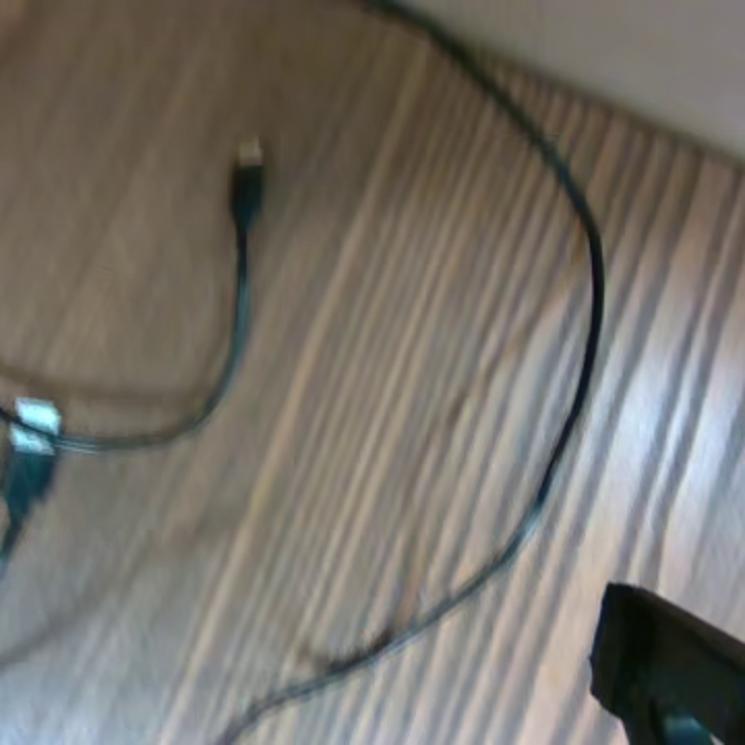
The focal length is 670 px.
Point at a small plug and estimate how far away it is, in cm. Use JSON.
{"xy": [249, 162], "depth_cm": 21.2}
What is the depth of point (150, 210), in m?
0.210
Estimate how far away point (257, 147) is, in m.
0.212
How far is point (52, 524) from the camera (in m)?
0.207
